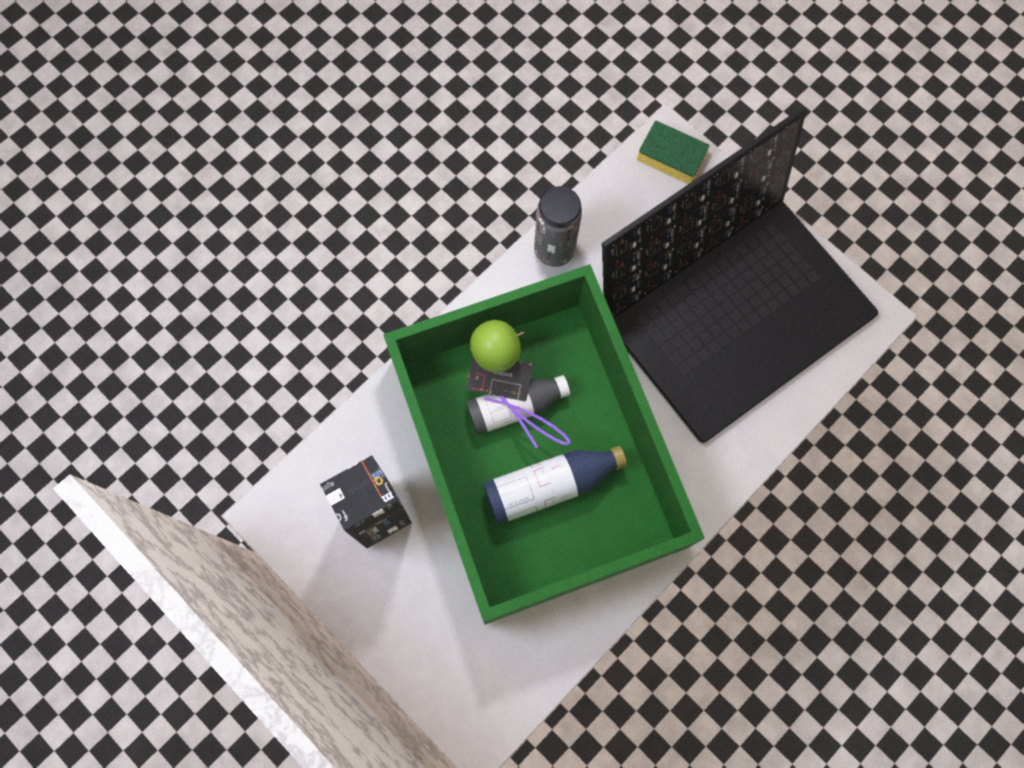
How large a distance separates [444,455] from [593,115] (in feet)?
4.004

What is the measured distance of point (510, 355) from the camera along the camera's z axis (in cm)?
128.8

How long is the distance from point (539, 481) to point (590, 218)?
0.431 meters

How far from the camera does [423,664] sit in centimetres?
130.0

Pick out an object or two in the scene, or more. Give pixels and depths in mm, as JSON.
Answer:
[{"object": "jar", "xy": [557, 226], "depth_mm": 1322}]

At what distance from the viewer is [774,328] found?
4.666ft

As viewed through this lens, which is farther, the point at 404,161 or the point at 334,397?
the point at 404,161

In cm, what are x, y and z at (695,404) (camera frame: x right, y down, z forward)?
(26.4, 2.9, 139.0)

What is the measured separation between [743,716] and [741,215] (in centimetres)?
105.6

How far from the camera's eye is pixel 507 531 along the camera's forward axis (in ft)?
4.419

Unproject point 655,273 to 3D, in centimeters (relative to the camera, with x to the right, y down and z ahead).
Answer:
(20.7, -15.9, 139.2)

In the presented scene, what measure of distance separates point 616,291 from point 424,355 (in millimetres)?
291

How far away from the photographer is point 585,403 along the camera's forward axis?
1398 mm

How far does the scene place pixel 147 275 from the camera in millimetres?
2180

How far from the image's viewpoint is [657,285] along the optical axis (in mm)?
1429

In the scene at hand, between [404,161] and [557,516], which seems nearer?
[557,516]

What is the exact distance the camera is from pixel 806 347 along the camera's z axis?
141.5 centimetres

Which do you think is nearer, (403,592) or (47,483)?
(403,592)
